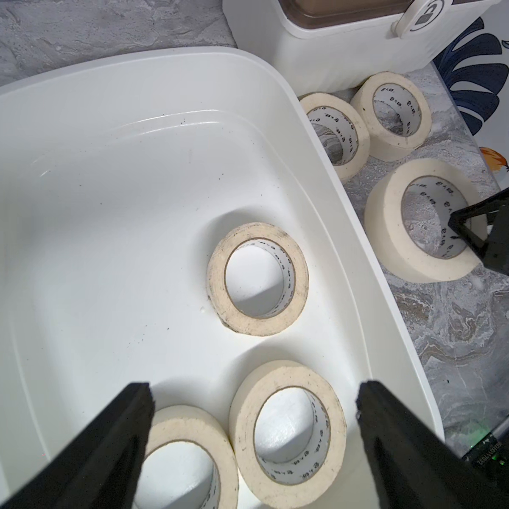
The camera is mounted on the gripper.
- I'd like to know the vertical offset, gripper frame, from my fingers' line to the shallow white plastic tub at column 93, row 174.
- Around 0.4 cm up, I think.
- Shift the hand to face the roll at column 288, row 485: how much over and up or down?
- Just 3.1 cm to the right and 22.6 cm down.
- Determine whether the shallow white plastic tub at column 93, row 174 is positioned to the right of the gripper in the frame. Reply YES or NO.
- NO
- Along the approach axis only, how far from the fingertips to the roll at column 288, row 485?
- Approximately 7.9 cm.
